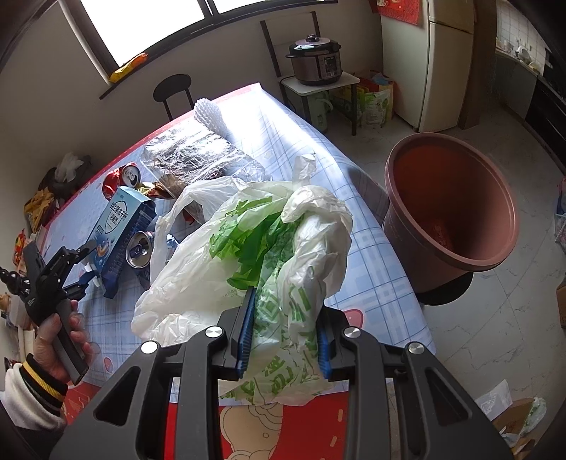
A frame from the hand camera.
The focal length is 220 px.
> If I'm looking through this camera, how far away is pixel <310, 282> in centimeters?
~8.4 cm.
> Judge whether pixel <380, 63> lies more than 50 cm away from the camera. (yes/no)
Yes.
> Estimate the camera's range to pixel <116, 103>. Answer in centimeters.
~84.6 cm.
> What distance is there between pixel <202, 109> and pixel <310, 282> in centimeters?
~38.0 cm.
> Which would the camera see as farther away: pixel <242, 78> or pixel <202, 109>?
Pixel <242, 78>.
